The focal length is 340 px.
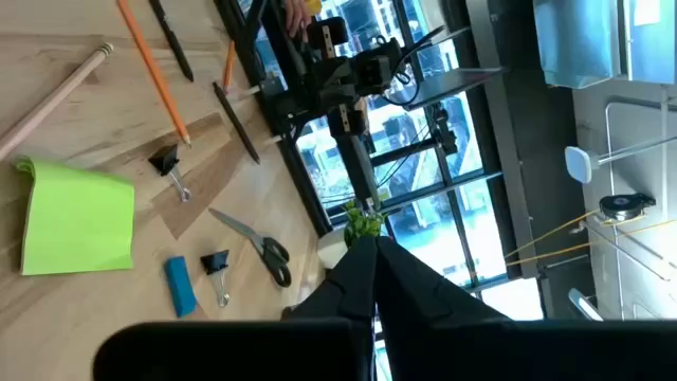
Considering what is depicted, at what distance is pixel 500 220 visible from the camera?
10.473 ft

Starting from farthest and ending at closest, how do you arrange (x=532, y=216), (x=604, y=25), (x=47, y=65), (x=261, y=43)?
(x=532, y=216) > (x=604, y=25) > (x=261, y=43) > (x=47, y=65)

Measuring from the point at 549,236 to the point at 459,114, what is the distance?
1416 millimetres

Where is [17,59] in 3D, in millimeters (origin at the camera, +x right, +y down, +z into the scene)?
(-209, -83, 217)

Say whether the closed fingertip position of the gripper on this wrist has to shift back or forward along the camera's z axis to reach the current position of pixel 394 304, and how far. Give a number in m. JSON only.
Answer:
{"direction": "back", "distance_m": 0.031}

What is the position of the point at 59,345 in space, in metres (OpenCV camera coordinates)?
(-0.157, 0.085, 0.187)

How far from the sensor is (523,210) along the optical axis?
3088mm

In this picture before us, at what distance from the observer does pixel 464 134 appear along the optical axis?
117.86 inches

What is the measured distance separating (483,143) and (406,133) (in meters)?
0.755

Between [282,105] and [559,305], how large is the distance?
370.1 cm

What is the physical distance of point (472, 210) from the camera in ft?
10.444

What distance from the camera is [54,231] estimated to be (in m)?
0.197

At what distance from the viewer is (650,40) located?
1.896m

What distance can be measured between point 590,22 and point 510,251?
198.2 cm

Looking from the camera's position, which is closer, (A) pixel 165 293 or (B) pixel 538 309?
(A) pixel 165 293

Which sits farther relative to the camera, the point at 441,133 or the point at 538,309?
the point at 538,309

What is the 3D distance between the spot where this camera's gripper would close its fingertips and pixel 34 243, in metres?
0.197

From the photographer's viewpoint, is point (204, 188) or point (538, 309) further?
point (538, 309)

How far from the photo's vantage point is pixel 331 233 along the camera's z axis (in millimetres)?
794

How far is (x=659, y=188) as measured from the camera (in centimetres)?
234.3

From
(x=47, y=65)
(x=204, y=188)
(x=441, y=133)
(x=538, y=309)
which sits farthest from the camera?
(x=538, y=309)

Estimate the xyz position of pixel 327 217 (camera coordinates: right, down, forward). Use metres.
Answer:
(-0.042, 0.067, 0.857)

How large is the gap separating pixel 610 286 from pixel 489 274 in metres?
1.012

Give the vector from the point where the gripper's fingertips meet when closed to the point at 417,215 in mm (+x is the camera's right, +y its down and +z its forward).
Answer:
(686, 218, 3171)

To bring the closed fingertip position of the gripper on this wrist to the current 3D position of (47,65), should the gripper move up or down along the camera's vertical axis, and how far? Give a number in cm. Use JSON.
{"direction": "up", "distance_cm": 10.6}

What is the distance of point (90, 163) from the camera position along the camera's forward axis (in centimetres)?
24.6

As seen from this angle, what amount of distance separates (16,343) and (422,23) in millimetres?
2851
